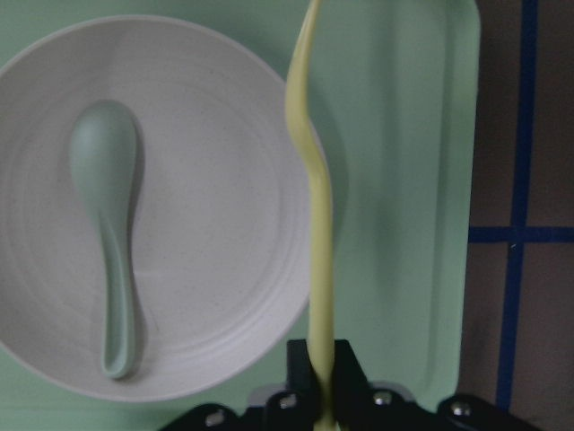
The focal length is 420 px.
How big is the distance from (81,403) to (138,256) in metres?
0.096

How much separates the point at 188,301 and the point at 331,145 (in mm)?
124

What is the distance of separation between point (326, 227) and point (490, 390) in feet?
0.634

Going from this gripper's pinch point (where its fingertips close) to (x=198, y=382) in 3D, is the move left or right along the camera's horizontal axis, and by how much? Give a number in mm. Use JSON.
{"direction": "left", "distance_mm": 61}

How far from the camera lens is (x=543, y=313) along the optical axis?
260 millimetres

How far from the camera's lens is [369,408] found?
0.110m

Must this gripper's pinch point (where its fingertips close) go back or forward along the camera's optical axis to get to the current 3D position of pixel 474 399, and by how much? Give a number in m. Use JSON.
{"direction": "back", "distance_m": 0.048}

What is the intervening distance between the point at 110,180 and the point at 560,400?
0.305 metres

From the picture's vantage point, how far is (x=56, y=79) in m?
0.222

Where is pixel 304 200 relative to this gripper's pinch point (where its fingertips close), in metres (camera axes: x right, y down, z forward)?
(-0.003, -0.067, 0.074)

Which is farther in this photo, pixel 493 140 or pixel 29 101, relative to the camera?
pixel 493 140

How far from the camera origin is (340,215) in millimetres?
249

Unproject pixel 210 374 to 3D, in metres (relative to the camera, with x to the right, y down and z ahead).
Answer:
(-0.043, 0.086, 0.228)

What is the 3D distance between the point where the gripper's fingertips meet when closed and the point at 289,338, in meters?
0.092

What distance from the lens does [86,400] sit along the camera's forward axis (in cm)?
24.7

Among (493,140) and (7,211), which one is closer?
(7,211)

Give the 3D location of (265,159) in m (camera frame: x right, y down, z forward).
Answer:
(-0.013, -0.033, 0.240)

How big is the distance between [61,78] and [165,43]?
5.9 cm

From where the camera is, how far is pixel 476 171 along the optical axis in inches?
9.99

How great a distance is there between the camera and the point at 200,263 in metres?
0.245

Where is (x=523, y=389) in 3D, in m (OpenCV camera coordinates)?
(0.149, 0.109, 0.262)

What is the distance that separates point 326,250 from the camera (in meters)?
0.146

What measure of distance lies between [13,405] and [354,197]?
0.780ft

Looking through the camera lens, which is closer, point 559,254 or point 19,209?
point 19,209

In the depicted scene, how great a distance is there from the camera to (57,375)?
0.228m
